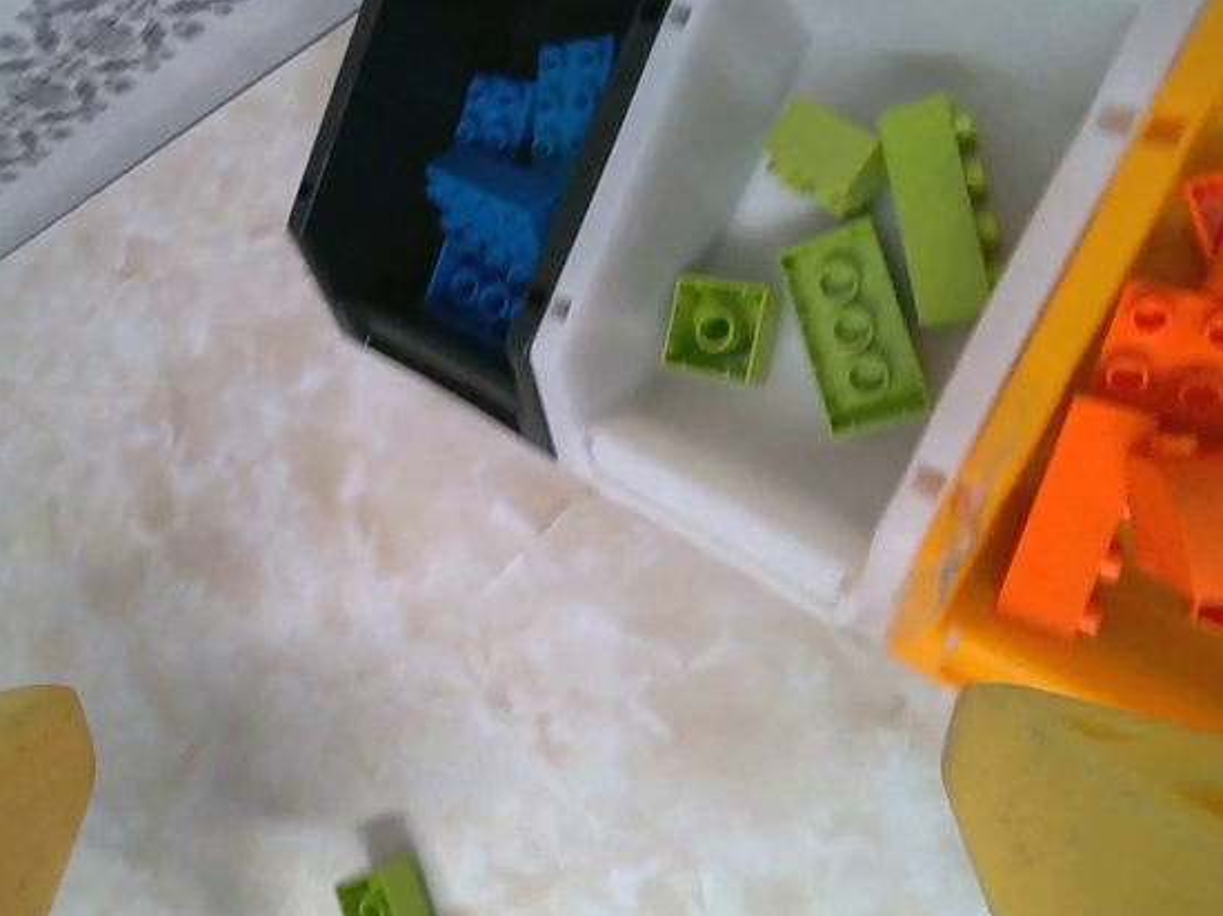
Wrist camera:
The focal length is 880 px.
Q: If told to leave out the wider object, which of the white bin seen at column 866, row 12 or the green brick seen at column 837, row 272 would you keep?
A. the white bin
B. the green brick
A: B. the green brick
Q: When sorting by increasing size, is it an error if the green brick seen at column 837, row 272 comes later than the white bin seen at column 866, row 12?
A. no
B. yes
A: B. yes
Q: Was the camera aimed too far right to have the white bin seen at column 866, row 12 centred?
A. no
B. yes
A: A. no
